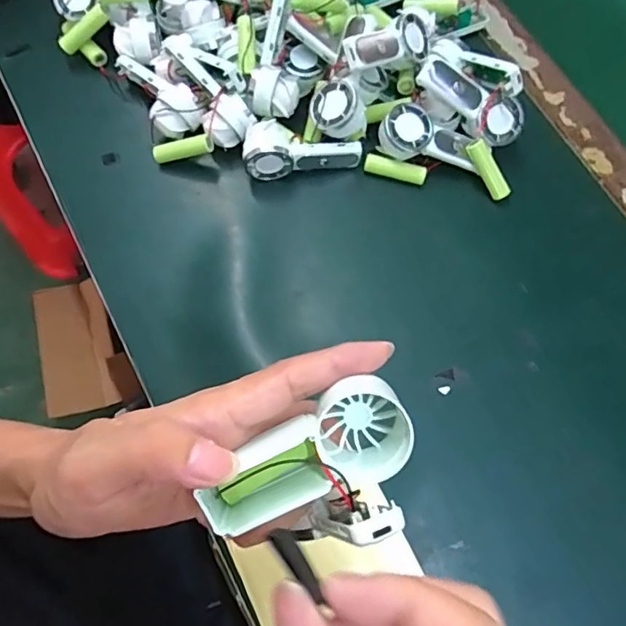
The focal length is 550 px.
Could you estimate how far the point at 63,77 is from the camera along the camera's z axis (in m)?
0.505

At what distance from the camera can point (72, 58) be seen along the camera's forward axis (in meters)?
0.496

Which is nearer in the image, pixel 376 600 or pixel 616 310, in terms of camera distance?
pixel 376 600

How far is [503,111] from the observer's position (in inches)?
17.03

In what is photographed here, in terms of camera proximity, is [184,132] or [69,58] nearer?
[184,132]

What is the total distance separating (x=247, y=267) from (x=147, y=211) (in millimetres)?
105

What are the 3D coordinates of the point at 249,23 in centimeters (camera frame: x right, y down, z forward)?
(-5.1, -23.3, 44.1)

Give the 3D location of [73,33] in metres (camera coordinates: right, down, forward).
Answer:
(-0.209, -0.244, 0.477)

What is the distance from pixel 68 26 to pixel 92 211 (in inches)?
6.73

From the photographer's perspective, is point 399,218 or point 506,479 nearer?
point 506,479

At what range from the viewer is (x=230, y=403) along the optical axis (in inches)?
9.07

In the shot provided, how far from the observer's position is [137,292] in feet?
1.405

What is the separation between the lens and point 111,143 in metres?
0.485

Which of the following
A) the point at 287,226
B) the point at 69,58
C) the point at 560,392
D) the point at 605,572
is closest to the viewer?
the point at 605,572

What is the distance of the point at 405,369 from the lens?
0.401 m

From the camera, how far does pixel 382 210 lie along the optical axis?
44.2cm

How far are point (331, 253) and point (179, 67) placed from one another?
20.0cm

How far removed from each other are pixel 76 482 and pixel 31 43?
0.466m

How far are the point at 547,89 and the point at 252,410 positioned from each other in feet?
1.395

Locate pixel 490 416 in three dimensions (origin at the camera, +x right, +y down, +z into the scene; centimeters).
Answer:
(12.9, 7.5, 39.6)

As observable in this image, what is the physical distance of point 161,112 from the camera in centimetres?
44.3

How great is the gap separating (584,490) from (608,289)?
0.156 metres

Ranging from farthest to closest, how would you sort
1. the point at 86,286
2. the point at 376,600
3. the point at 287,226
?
the point at 86,286, the point at 287,226, the point at 376,600
